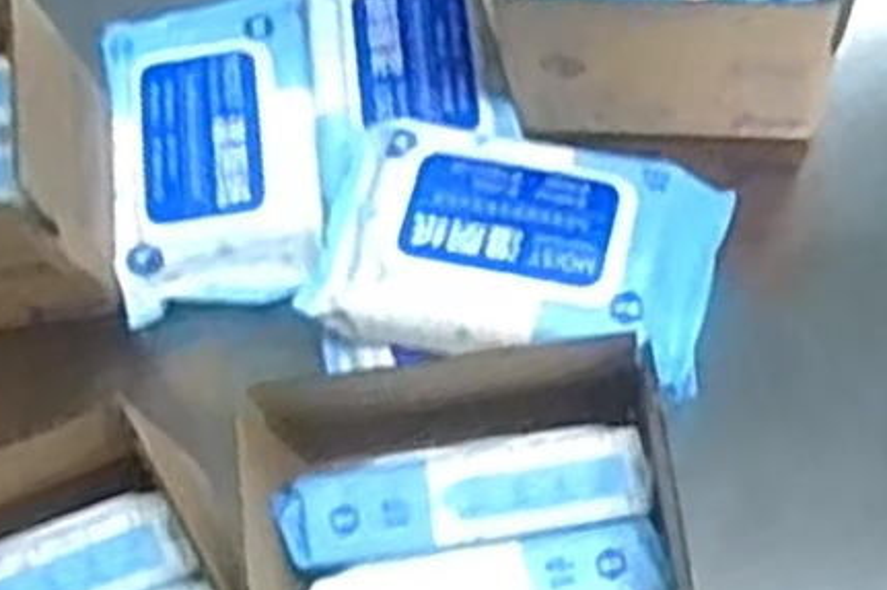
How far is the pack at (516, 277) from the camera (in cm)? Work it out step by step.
Opposite edges: (329, 217), (714, 286)
True size ~ 17.8 cm
Apparent size = sqrt((714 - 329)**2 + (286 - 217)**2) = 391 px
Focal length ~ 1520 px
Depth = focal length * true size / apparent size = 1520 * 17.8 / 391 = 69.2 cm
